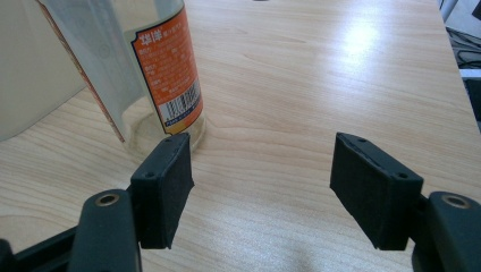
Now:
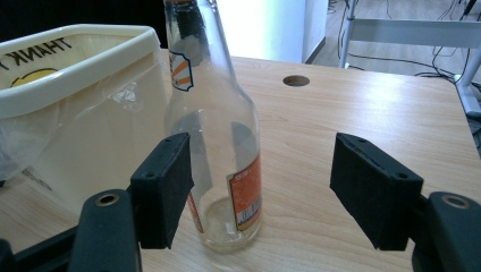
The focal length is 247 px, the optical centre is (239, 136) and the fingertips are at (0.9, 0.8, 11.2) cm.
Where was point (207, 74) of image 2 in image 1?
out of view
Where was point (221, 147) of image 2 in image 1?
out of view
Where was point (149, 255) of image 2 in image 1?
[63, 177]
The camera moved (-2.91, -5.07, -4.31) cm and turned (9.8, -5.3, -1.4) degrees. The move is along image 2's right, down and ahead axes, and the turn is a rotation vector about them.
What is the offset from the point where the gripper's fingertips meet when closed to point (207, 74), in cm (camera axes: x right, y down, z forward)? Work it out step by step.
Match in image 1: out of view, so can't triangulate
Depth by eye ≈ 12.9 cm
Right of the camera = (x − centre x) × depth ÷ focal length = (207 − 239) × 12.9 ÷ 247 = -1.7 cm
Down from the camera = (y − centre y) × depth ÷ focal length = (74 − 136) × 12.9 ÷ 247 = -3.2 cm
From the fingertips = (right, down, depth) − fingertips = (-1.7, -3.2, 12.9) − (0.9, 0.8, 11.2) = (-2.6, -4.0, 1.7) cm
Between the fingers? no
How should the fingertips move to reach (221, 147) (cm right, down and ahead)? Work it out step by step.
Match in image 1: out of view, so can't triangulate
Depth by eye ≈ 14.6 cm
Right of the camera = (x − centre x) × depth ÷ focal length = (221 − 239) × 14.6 ÷ 247 = -1.1 cm
Down from the camera = (y − centre y) × depth ÷ focal length = (147 − 136) × 14.6 ÷ 247 = 0.7 cm
From the fingertips = (right, down, depth) − fingertips = (-1.1, 0.7, 14.6) − (0.9, 0.8, 11.2) = (-2.0, -0.1, 3.4) cm
Between the fingers? no
